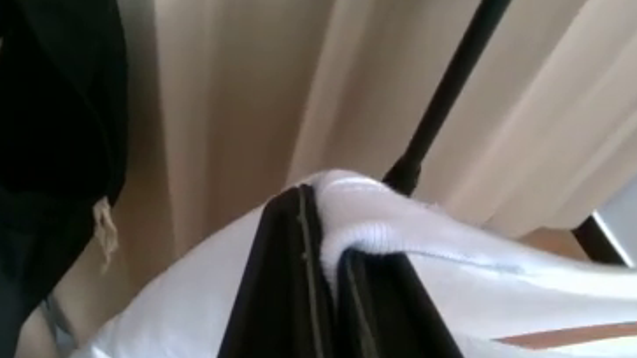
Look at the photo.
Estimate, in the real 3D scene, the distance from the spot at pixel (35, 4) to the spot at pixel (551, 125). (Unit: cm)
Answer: 86.3 cm.
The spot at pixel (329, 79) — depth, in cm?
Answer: 72.7 cm.
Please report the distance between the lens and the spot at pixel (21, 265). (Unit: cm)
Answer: 34.1 cm.
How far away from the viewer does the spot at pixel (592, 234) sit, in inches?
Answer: 63.1 in.
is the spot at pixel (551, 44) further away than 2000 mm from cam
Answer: No.
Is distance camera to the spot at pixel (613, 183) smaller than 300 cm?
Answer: Yes.
